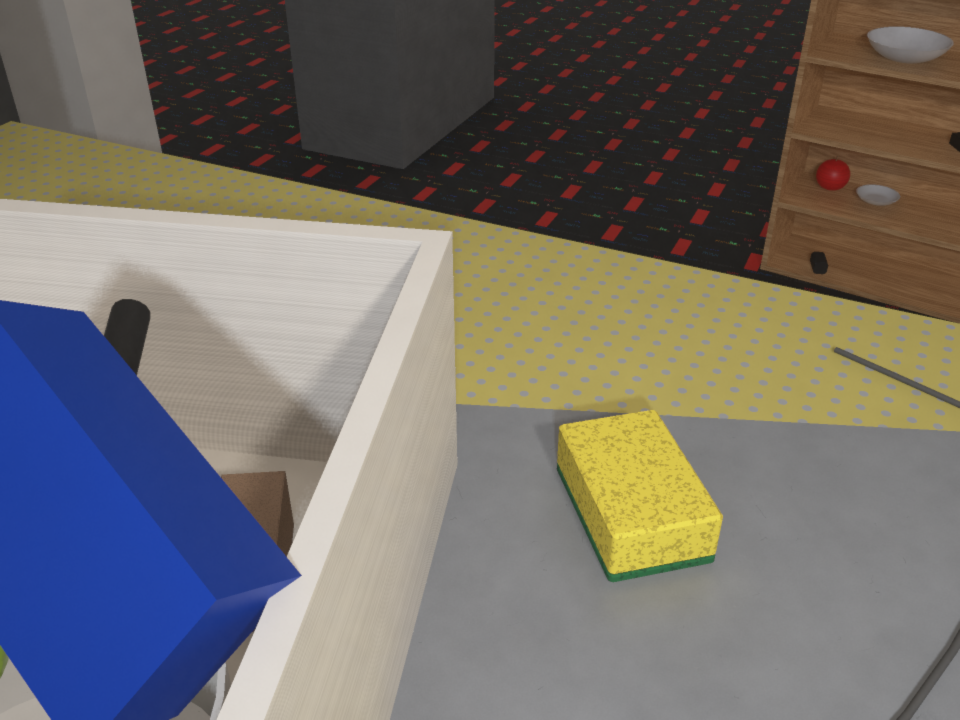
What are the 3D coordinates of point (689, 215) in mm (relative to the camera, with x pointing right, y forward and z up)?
(493, 2266, 340)

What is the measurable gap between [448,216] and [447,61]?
1.765 m

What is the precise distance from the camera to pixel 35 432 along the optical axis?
31.1 centimetres

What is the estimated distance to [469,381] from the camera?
27.56 inches

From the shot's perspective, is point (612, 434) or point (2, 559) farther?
point (612, 434)

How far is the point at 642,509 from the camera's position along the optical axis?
21.20 inches

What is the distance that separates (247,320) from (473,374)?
0.640 ft

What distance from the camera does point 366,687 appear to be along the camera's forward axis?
16.32 inches

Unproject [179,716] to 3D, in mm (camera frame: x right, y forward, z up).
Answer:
(-146, 467, -173)

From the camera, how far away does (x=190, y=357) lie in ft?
1.939

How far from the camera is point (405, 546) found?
474mm

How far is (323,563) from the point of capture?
0.331 meters

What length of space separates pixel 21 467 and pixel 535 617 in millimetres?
297

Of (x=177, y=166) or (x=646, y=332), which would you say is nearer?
(x=646, y=332)

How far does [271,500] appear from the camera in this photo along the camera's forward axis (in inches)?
20.91

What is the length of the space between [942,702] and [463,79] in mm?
2399

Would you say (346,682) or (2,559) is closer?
(2,559)

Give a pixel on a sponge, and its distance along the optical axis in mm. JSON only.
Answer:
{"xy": [637, 496], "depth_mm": 547}
